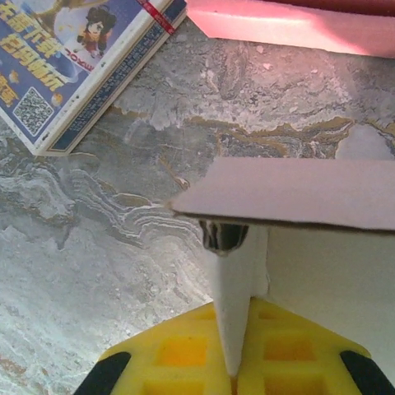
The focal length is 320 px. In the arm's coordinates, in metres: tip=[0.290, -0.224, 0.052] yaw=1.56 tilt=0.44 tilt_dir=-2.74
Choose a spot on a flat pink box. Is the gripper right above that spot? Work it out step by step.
Flat pink box: pixel (332, 25)
Spot straight below the gripper: (251, 281)
Gap right in the image: about 0.027 m
Gap up in the image: about 0.084 m
Image right, in the arm's axes = (cos(yaw), sin(yaw)) = (cos(1.56), sin(1.56)) = (0.011, 1.000)
Image up, in the arm's axes = (-sin(yaw), cos(yaw)) = (-1.000, 0.011)
Move = gap right * image right + gap up * image up = 0.027 * (0.011, 1.000) + 0.084 * (-1.000, 0.011) = (-0.084, 0.028) m
New position = tip + move = (0.290, -0.224) + (-0.084, 0.028) = (0.206, -0.196) m
Distance to move = sqrt((-0.084)^2 + 0.028^2) = 0.089 m
Lined up (within 0.02 m)? 0.089 >= 0.02, so no
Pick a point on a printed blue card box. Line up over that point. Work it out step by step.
Printed blue card box: pixel (70, 58)
Spot straight below the gripper: (251, 281)
Gap right in the image: about -0.064 m
Gap up in the image: about 0.085 m
Image right, in the arm's axes = (cos(yaw), sin(yaw)) = (cos(1.56), sin(1.56)) = (0.011, 1.000)
Image up, in the arm's axes = (-sin(yaw), cos(yaw)) = (-1.000, 0.011)
Move = gap right * image right + gap up * image up = -0.064 * (0.011, 1.000) + 0.085 * (-1.000, 0.011) = (-0.086, -0.063) m
New position = tip + move = (0.290, -0.224) + (-0.086, -0.063) = (0.204, -0.287) m
Distance to move = sqrt((-0.086)^2 + (-0.063)^2) = 0.107 m
Already lined up (within 0.02 m)? 0.107 >= 0.02, so no
